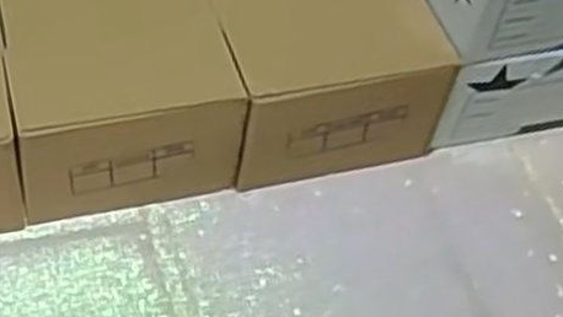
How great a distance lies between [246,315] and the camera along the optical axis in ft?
1.96

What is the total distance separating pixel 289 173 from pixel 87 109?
151 millimetres

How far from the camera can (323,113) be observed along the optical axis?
61.0cm

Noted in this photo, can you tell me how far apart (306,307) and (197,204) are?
0.10 meters

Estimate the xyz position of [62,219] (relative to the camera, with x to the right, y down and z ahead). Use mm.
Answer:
(-141, 40, 602)

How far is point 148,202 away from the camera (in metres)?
0.62

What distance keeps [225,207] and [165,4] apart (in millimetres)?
142

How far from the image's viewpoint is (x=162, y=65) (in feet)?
1.92

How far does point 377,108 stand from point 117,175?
17.2 cm

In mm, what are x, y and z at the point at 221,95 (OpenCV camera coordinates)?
(-36, -38, 575)

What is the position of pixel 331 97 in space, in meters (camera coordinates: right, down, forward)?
(0.030, -0.038, 0.603)

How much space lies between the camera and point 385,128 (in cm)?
64.2

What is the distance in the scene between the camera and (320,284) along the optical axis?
61.5cm

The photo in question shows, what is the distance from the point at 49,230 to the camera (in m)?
0.61

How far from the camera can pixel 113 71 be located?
57.9 cm

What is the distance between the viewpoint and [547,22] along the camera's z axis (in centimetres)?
60.7
